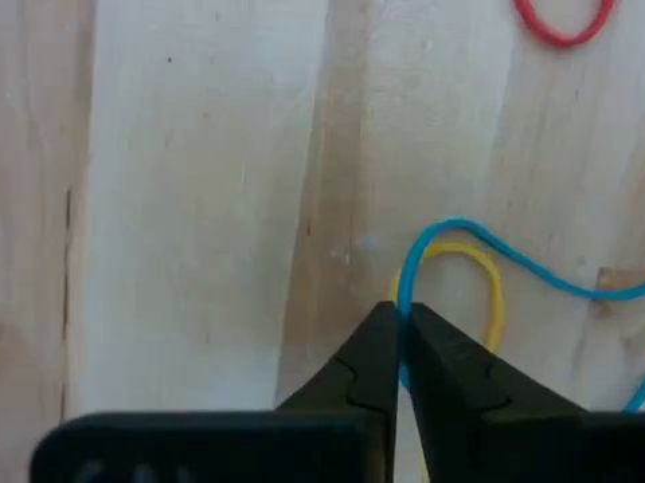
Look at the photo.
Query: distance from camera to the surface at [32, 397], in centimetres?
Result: The depth is 10.0 centimetres.
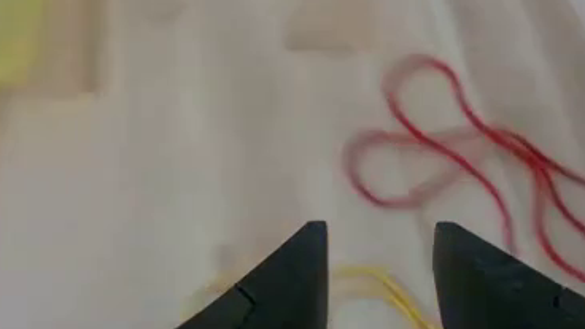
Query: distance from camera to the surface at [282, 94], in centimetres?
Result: The depth is 24.7 centimetres.
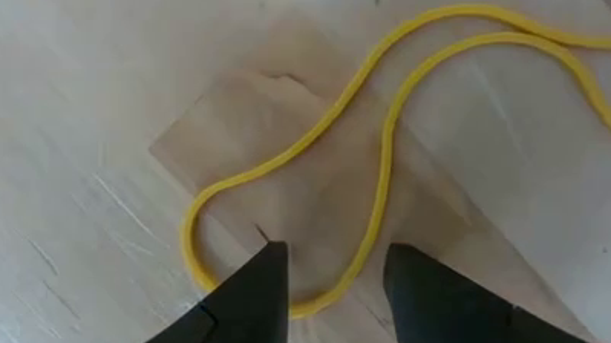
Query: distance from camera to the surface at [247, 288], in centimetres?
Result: The depth is 8.0 centimetres.
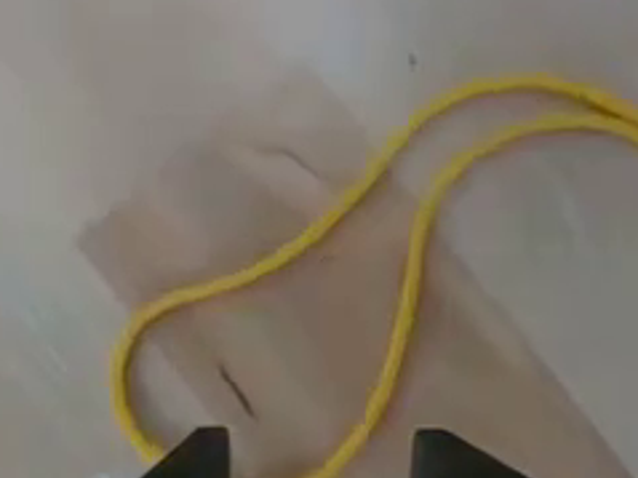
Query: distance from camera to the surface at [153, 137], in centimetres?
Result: The depth is 12.8 centimetres.
